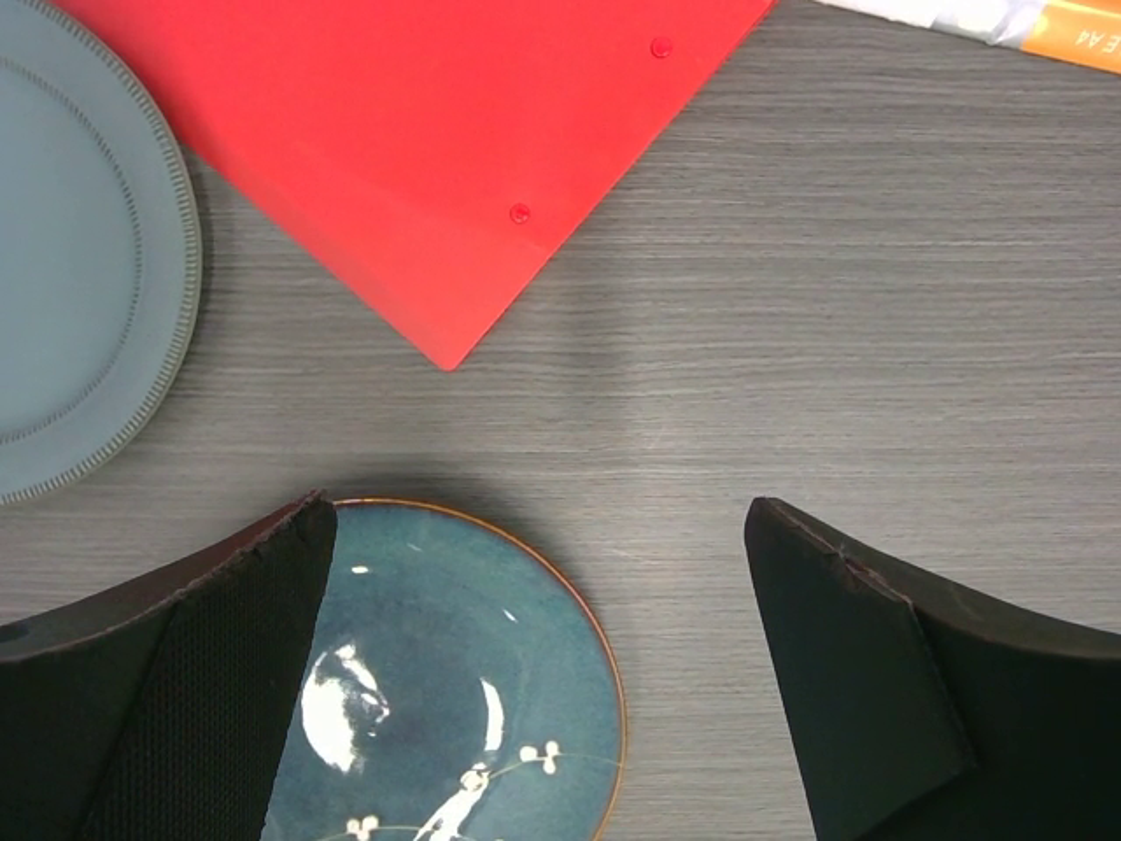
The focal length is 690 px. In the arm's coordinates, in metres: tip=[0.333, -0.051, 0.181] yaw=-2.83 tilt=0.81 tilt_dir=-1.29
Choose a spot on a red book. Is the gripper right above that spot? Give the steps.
Red book: pixel (430, 141)
Where the gripper would land: (538, 440)
Error right in the image ~ -0.046 m
Error up in the image ~ 0.128 m
Image right, in the arm's axes = (cos(yaw), sin(yaw)) = (cos(-2.83), sin(-2.83)) = (-0.952, -0.307)
Image up, in the arm's axes = (-sin(yaw), cos(yaw)) = (0.307, -0.952)
Move = error right * image right + error up * image up = -0.046 * (-0.952, -0.307) + 0.128 * (0.307, -0.952) = (0.083, -0.108) m
Target = tip + move = (0.333, -0.051) + (0.083, -0.108) = (0.416, -0.159) m
Length of the move = sqrt(0.083**2 + (-0.108)**2) = 0.136 m
Lined up (within 0.02 m)? 0.136 >= 0.02, so no
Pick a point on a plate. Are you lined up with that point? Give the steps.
Plate: pixel (98, 218)
Where the gripper would land: (538, 440)
Error right in the image ~ -0.186 m
Error up in the image ~ 0.097 m
Image right, in the arm's axes = (cos(yaw), sin(yaw)) = (cos(-2.83), sin(-2.83)) = (-0.952, -0.307)
Image up, in the arm's axes = (-sin(yaw), cos(yaw)) = (0.307, -0.952)
Move = error right * image right + error up * image up = -0.186 * (-0.952, -0.307) + 0.097 * (0.307, -0.952) = (0.207, -0.035) m
Target = tip + move = (0.333, -0.051) + (0.207, -0.035) = (0.540, -0.086) m
Length of the move = sqrt(0.207**2 + (-0.035)**2) = 0.210 m
Lined up (within 0.02 m)? 0.210 >= 0.02, so no
